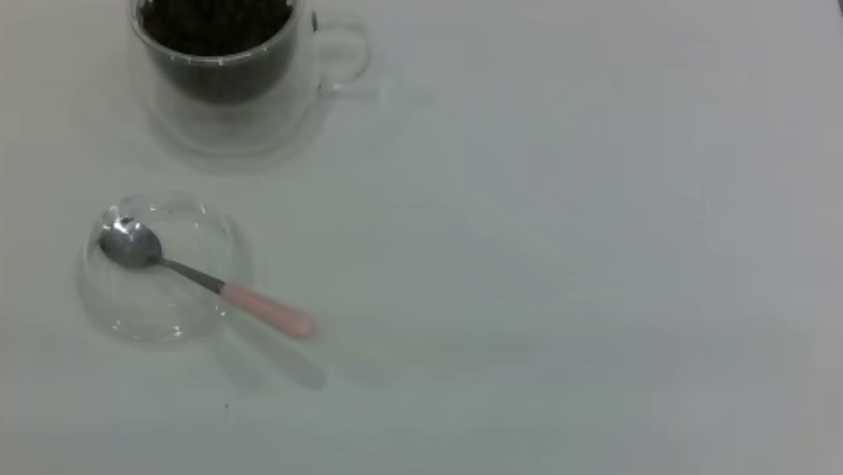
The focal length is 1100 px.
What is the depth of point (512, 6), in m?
0.636
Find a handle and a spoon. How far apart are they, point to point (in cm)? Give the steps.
Handle: at (276, 314), depth ≈ 53.9 cm
Spoon: at (127, 242), depth ≈ 56.0 cm
Difference in the image plane ≈ 8.5 cm
Depth difference = 56.0 - 53.9 = 2.1 cm
Total distance = √(difference in the image plane² + depth difference²) = √(8.5² + 2.1²) = 8.8 cm
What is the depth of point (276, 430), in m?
0.513
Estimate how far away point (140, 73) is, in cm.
61.8
